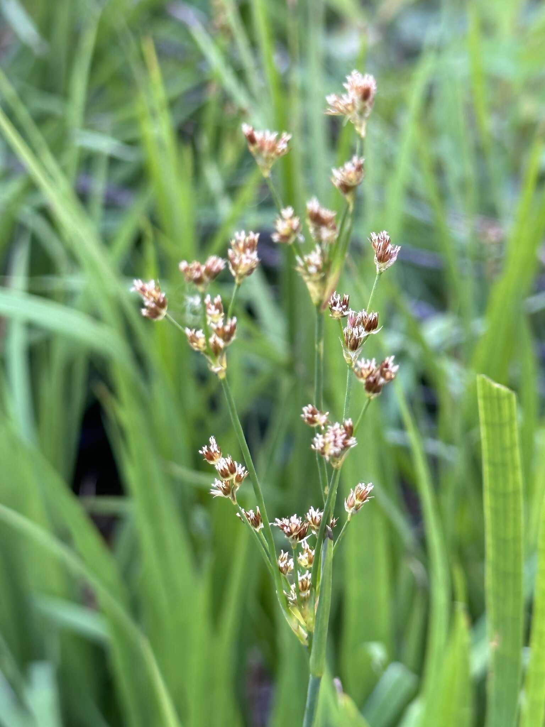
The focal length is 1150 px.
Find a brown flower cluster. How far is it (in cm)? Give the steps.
Location: (214, 335)
Edges: (214, 372), (216, 295)
Apparent size = √((216 − 214)² + (372 − 295)²) = 77 px
Actual size ≈ 1.3 cm
Distance = focal length × actual size / apparent size = 1150 × 1.3 / 77 = 19.4 cm
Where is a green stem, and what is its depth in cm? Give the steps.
Location: (255, 487)
Edges: (224, 378), (285, 611)
Apparent size = √((285 − 224)² + (611 − 378)²) = 241 px
Actual size ≈ 3.8 cm
Distance = focal length × actual size / apparent size = 1150 × 3.8 / 241 = 18.1 cm
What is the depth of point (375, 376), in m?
0.180
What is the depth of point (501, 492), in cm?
21.8
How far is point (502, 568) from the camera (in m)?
0.228
